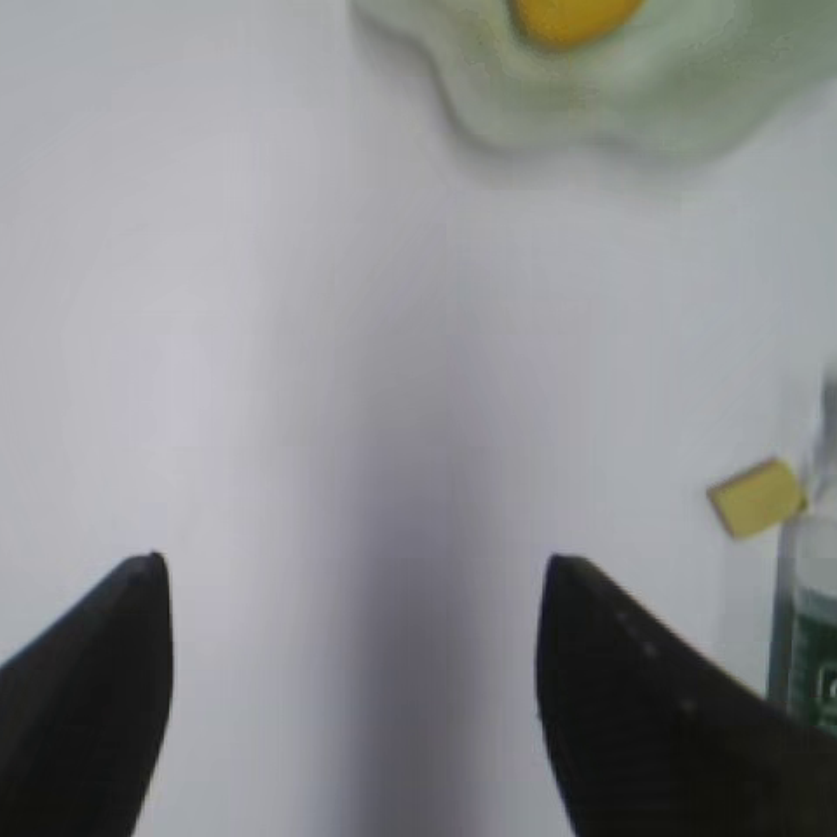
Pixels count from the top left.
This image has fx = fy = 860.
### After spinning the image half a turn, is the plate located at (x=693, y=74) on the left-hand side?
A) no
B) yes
B

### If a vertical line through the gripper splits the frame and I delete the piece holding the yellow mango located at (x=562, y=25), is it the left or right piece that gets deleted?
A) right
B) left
A

